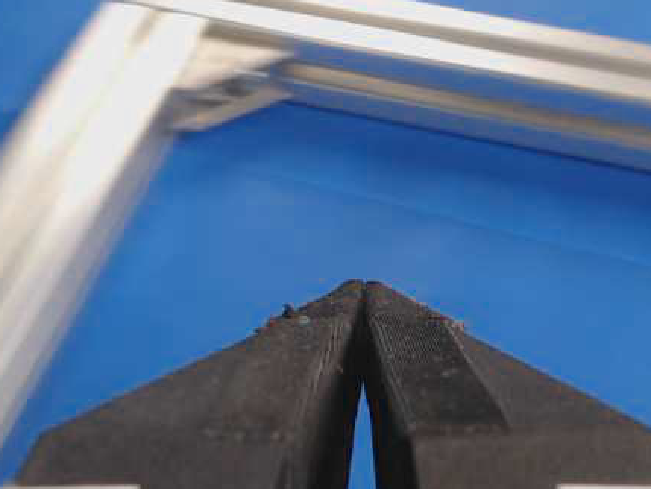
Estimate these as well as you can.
- What's the z-distance of the spot at 607,63 from the camera?
- roughly 30.6 cm
- What's the distance from my viewpoint to the spot at 645,485?
- roughly 6.9 cm
- Along the viewing direction, how far away is the spot at 416,239?
- roughly 29.2 cm
- Tell me the distance from the viewpoint to the spot at 500,49.
- roughly 31.2 cm
- Distance from camera to the spot at 298,151: does it exceed 70 cm?
- no
